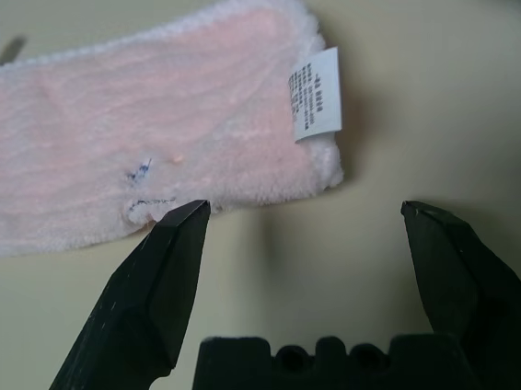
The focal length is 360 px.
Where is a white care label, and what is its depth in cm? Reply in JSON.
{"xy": [314, 94], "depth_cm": 13.4}
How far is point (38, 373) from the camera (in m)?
0.166
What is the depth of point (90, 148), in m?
0.188
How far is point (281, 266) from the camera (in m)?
0.144
